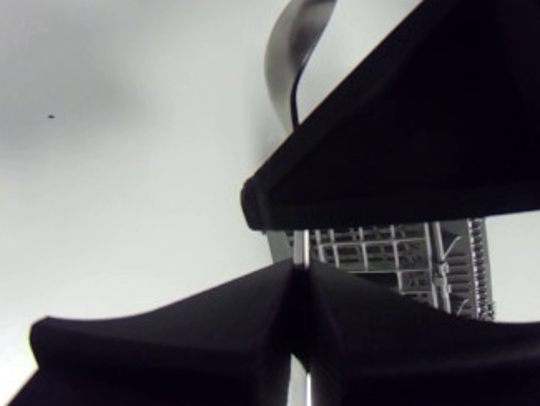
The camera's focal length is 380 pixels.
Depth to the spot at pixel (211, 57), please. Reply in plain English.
The distance from the camera to the spot at pixel (211, 57) is 0.236 m.

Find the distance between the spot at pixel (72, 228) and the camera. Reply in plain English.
The spot at pixel (72, 228) has a depth from the camera of 0.161 m.

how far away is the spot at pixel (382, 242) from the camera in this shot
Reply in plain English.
The distance between the lens and the spot at pixel (382, 242) is 0.203 m.

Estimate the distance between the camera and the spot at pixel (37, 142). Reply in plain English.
The spot at pixel (37, 142) sits 0.150 m from the camera.

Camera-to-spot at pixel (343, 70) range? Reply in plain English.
Measured from the camera, the spot at pixel (343, 70) is 0.371 m away.

